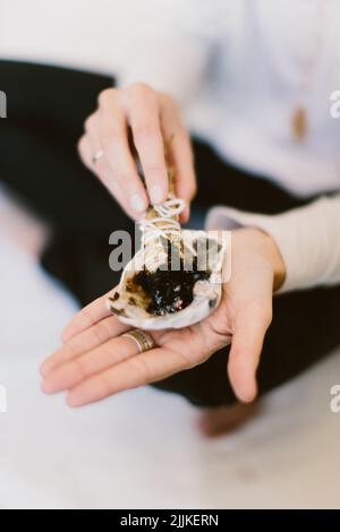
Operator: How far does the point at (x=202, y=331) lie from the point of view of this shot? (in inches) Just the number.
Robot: 23.7
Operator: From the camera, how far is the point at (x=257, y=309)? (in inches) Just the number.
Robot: 22.5
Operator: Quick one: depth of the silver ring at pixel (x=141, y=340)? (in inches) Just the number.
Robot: 23.2
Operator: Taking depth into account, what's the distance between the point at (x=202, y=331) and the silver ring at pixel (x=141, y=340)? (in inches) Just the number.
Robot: 1.7
